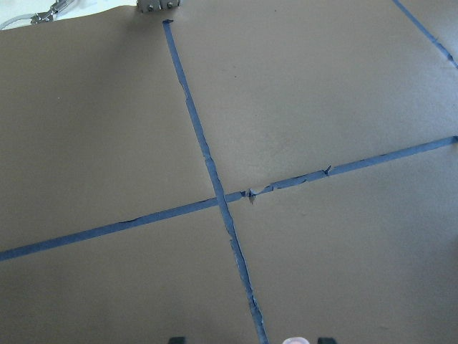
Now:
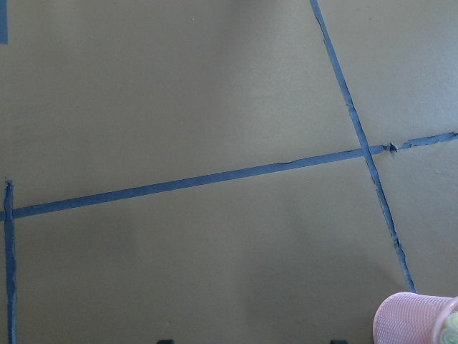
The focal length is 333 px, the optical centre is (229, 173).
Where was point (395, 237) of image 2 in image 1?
[250, 295]
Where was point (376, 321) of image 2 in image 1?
out of view
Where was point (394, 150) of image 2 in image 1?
[253, 195]
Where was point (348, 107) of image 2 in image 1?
[204, 158]
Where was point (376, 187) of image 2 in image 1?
[230, 237]
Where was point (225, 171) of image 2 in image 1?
[60, 236]
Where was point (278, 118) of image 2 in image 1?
[128, 176]
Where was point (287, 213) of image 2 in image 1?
[122, 276]
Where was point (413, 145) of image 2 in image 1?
[276, 188]
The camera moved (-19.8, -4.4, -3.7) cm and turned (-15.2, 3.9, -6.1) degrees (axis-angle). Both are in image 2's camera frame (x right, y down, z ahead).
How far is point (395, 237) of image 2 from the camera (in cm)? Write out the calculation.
Same point in image 1: (250, 295)
Lens distortion: small
Without the rotation = (250, 295) rotated by (15.2, -3.9, 6.1) degrees = (219, 202)
Shift in x = 219 − 395 = -176 px
Pixels from centre = 219 − 229 = -10 px
Depth = (focal length × move right − pixels from centre × move ahead) / shift = (333 × (-19.8) − (-10) × (-3.7)) / (-176) = (-6593.4 − 37) / (-176) = -6630.4 / (-176) = 37.7 cm
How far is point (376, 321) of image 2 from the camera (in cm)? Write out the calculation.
Same point in image 1: out of view, so can't triangulate
Estimated depth ≈ 34.4 cm
